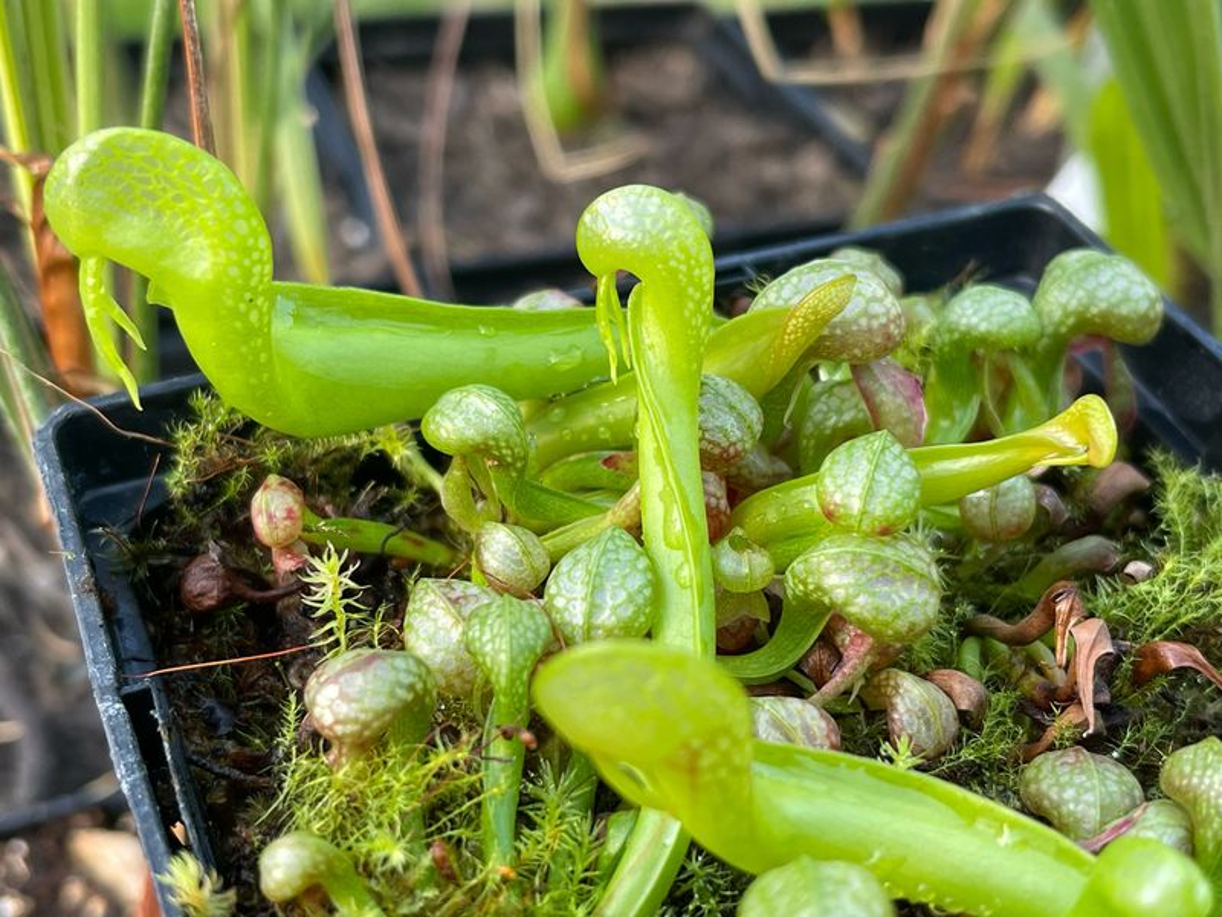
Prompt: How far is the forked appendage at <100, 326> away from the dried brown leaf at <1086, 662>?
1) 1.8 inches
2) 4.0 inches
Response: 2

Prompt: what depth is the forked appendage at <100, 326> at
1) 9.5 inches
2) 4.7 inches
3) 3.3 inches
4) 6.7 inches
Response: 4

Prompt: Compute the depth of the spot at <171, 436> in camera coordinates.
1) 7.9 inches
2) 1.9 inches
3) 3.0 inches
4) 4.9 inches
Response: 1

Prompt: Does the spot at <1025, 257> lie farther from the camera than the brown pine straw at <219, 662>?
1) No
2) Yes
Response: 2

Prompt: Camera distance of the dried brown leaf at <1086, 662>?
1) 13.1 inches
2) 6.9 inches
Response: 2

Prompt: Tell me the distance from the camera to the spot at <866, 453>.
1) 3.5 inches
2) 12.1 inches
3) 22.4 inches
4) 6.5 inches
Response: 4

